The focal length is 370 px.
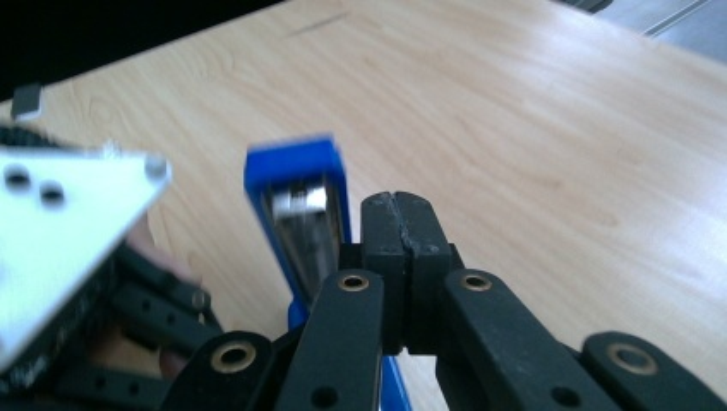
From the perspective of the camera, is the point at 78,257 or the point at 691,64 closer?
the point at 78,257

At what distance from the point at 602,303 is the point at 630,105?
19.9 centimetres

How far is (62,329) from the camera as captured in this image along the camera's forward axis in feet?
0.38

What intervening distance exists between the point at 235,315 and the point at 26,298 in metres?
0.14

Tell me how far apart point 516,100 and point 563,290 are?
178mm

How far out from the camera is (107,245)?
88 millimetres

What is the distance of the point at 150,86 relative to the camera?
347 millimetres

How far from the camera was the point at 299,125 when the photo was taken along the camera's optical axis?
307mm

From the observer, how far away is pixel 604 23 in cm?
40.1

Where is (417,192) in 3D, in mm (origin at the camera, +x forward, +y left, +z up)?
(261, -38, 9)

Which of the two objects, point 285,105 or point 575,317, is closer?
point 575,317

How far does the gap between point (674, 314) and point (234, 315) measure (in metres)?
0.24

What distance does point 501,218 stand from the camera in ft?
0.81

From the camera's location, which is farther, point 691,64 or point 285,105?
point 691,64

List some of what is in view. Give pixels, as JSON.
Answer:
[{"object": "raised lid", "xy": [299, 206]}]

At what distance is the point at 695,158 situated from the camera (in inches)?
10.81

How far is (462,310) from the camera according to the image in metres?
0.06

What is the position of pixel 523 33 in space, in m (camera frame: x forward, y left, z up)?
(0.390, -0.170, 0.181)
